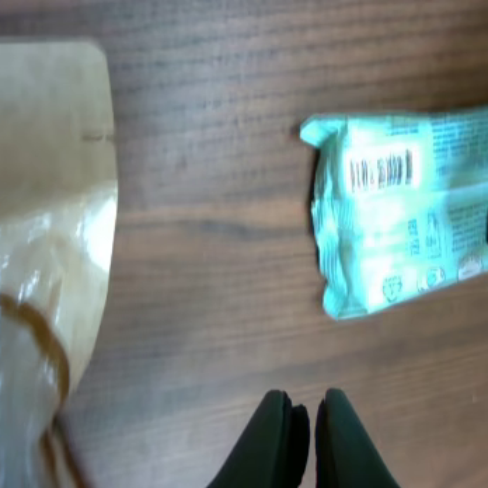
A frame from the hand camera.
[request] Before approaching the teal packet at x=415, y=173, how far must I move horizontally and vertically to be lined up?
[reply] Needs 4.6 cm to the right and 2.4 cm up to point at the teal packet.
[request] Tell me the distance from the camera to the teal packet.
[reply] 17.1 cm.
